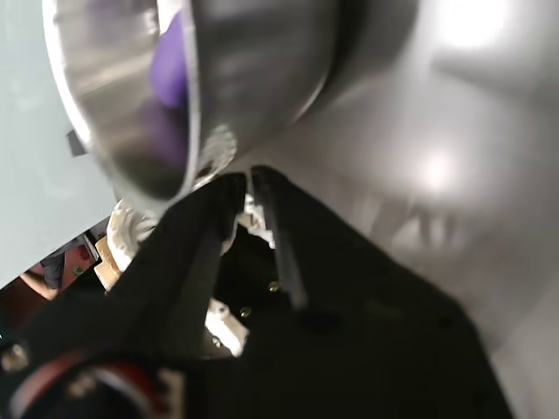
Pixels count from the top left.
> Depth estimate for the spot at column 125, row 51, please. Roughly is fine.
approx. 258 millimetres
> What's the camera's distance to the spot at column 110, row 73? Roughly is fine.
approx. 256 millimetres
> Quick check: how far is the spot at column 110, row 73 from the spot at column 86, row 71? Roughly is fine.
approx. 21 millimetres
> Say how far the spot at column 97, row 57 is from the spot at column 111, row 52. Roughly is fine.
approx. 12 millimetres
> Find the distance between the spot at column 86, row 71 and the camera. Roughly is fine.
approx. 247 millimetres
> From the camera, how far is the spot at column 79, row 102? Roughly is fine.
approx. 248 millimetres
